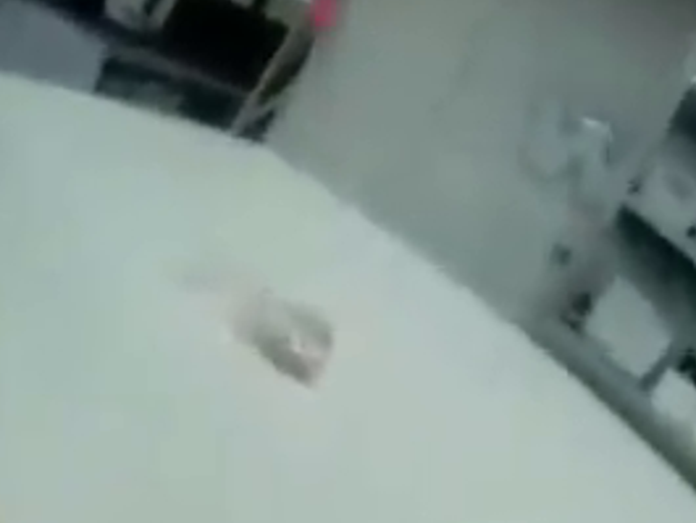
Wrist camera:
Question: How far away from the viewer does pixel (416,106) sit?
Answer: 2.82 metres

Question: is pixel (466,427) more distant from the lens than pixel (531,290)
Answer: no

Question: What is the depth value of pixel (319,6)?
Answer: 2.92 metres

